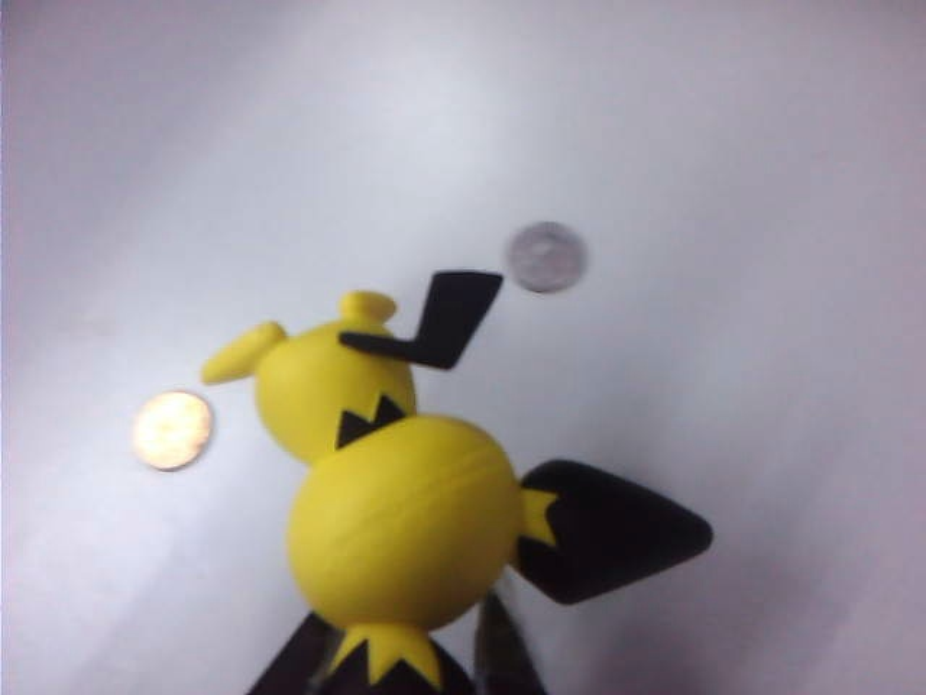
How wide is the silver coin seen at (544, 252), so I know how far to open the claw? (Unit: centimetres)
1.9 cm

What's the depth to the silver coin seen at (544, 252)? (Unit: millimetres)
163 mm

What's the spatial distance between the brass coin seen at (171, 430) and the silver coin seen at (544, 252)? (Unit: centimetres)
10.4 cm

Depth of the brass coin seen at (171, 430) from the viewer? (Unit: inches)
6.6 in

